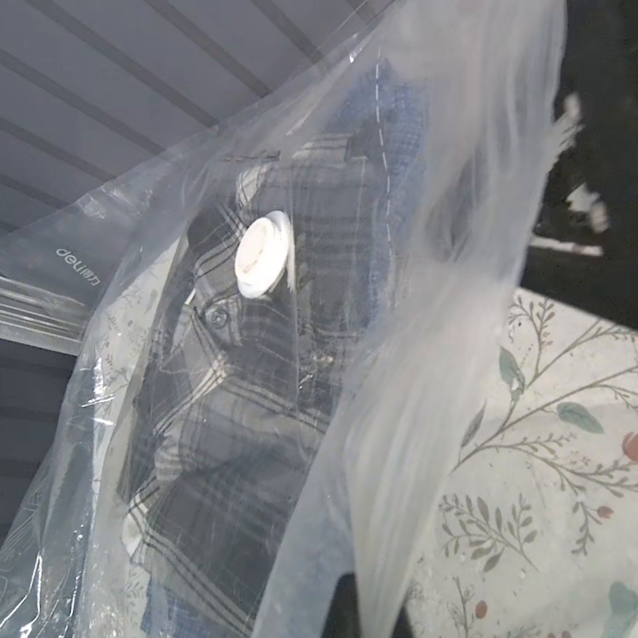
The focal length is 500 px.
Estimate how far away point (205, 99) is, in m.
0.460
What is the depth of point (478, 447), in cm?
26.7
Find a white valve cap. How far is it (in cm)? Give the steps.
Position in the image: (267, 245)
Endpoints: (264, 217), (264, 296)
Apparent size = 296 - 217 = 79 px
Real size ≈ 5.2 cm
Distance = focal length · real size / apparent size = 500 · 5.2 / 79 = 32.9 cm
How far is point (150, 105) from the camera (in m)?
0.452
